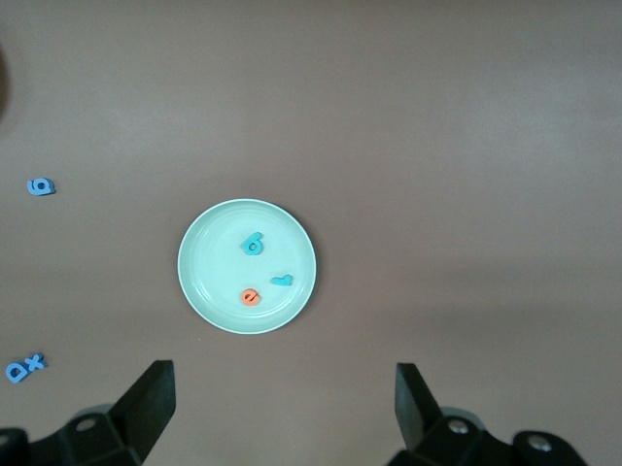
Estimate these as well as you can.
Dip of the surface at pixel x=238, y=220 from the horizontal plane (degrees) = 9
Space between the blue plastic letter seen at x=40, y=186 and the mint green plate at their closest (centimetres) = 20.6
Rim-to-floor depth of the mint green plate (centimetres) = 1.9
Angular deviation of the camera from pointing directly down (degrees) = 8
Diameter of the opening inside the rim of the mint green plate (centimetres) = 18.8
